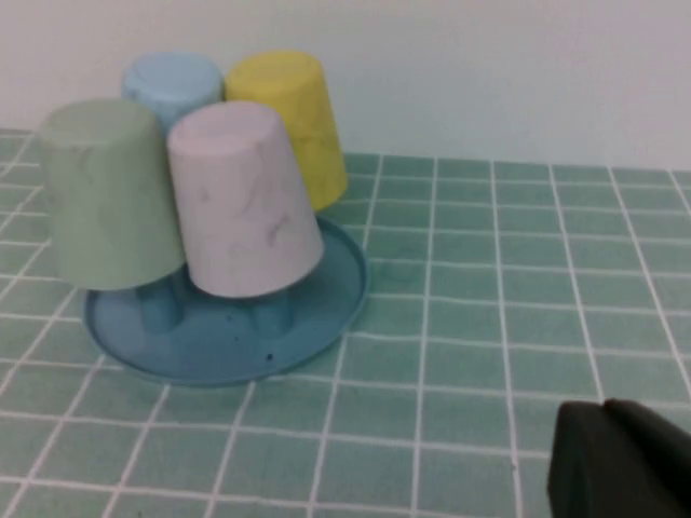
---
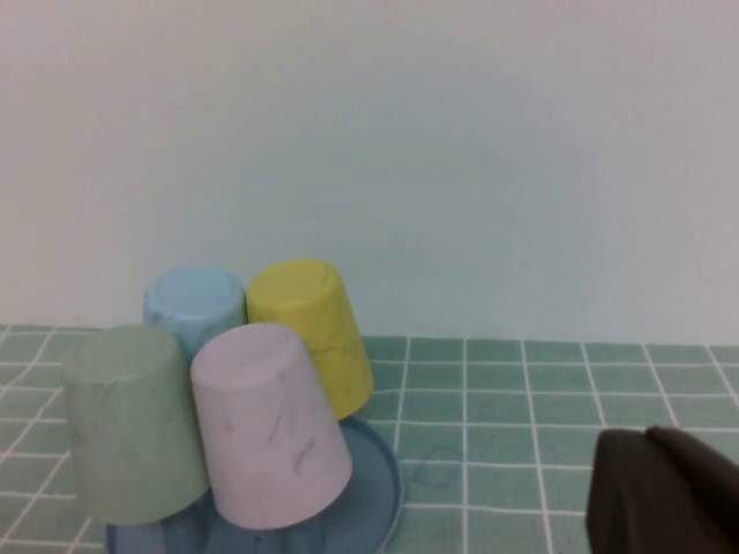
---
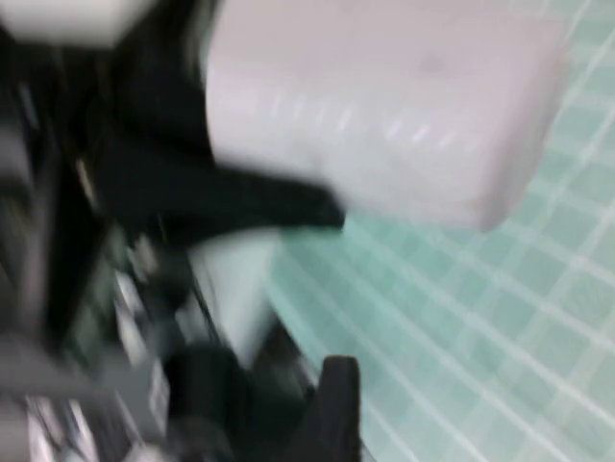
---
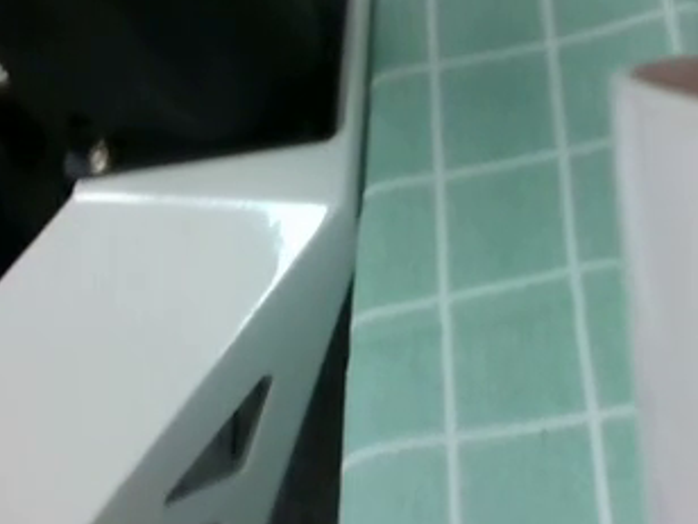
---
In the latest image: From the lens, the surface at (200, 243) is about 443 mm away.
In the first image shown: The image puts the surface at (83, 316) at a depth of 393 mm.
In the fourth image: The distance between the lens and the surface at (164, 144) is 452 mm.
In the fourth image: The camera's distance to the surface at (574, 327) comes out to 373 mm.
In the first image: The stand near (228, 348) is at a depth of 383 mm.
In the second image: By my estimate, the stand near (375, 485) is 440 mm from the camera.
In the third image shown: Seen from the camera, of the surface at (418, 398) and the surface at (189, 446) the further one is the surface at (189, 446).
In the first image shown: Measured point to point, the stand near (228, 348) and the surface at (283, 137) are 136 mm apart.
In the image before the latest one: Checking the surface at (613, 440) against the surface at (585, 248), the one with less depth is the surface at (613, 440).
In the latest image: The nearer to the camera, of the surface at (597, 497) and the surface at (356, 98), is the surface at (597, 497).
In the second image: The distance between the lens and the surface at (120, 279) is 607 mm.
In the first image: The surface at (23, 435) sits 332 mm from the camera.
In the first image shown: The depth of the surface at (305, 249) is 337 mm.
